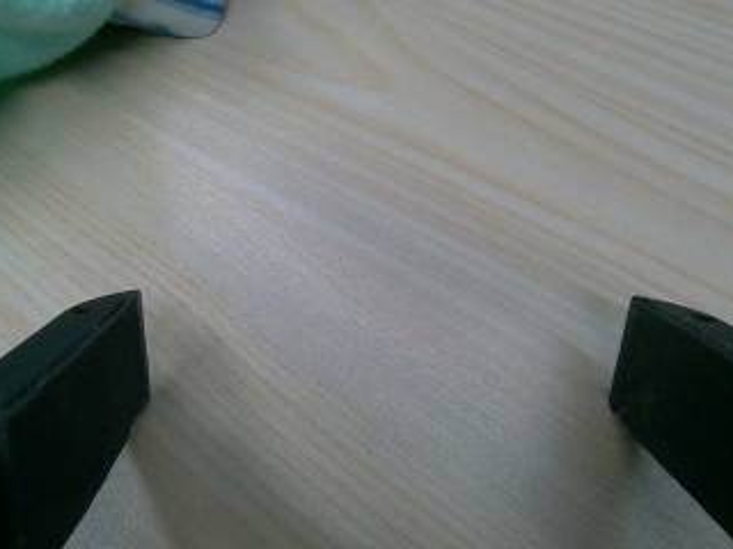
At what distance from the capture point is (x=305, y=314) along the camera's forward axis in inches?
4.17

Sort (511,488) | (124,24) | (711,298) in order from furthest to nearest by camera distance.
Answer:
1. (124,24)
2. (711,298)
3. (511,488)

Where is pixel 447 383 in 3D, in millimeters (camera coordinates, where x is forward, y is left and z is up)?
(101, -16, -22)

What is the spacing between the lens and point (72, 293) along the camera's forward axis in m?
0.105

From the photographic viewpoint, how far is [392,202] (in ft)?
0.396

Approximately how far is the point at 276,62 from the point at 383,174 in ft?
0.163

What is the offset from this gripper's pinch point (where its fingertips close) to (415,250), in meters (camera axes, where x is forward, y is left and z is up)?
(0.002, -0.011, 0.012)

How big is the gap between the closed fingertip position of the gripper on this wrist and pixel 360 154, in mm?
40

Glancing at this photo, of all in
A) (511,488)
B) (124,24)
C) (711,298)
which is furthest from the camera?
(124,24)

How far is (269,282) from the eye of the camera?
109 mm

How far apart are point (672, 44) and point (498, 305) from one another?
106 mm

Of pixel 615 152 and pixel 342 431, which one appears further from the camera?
pixel 615 152

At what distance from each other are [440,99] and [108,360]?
108 millimetres

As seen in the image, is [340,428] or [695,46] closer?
[340,428]

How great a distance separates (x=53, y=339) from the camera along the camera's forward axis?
0.198 ft

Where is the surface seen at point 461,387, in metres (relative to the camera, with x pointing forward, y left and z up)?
(0.101, -0.019, -0.023)

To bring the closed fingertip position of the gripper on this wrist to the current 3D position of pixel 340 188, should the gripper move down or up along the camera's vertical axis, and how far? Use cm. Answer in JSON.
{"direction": "up", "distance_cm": 2.7}

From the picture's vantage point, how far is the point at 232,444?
0.305ft

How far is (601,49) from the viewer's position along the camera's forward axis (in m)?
0.150

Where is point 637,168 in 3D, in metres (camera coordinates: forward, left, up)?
(0.130, -0.068, 0.027)

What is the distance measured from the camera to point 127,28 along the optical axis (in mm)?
145

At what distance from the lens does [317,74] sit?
0.457ft

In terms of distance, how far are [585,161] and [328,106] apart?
6.8 centimetres

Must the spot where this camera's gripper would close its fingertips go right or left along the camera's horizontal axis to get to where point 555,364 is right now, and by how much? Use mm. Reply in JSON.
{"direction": "right", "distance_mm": 38}

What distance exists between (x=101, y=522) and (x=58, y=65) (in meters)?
0.124

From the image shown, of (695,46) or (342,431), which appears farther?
(695,46)

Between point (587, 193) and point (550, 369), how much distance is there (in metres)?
0.047
